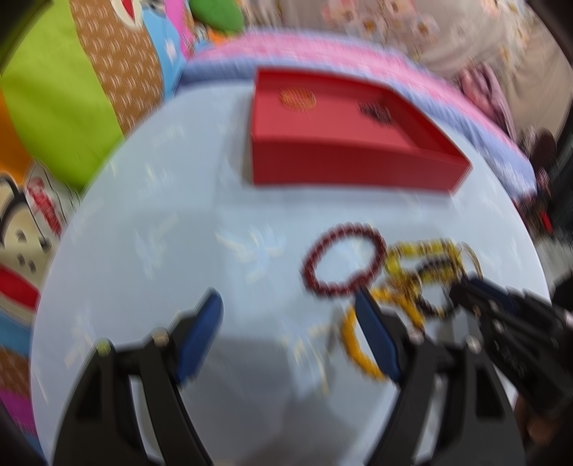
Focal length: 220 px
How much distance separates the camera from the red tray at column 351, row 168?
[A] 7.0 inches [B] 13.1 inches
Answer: [A]
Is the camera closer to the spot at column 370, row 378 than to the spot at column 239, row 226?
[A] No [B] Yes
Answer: [B]
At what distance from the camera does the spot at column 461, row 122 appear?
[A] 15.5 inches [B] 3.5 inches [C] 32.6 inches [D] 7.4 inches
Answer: [A]
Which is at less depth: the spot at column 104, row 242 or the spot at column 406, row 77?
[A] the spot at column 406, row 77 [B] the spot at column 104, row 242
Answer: [B]
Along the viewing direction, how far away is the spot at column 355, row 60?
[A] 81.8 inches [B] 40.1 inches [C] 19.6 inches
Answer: [C]
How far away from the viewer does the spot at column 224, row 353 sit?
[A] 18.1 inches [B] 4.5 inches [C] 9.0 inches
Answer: [B]
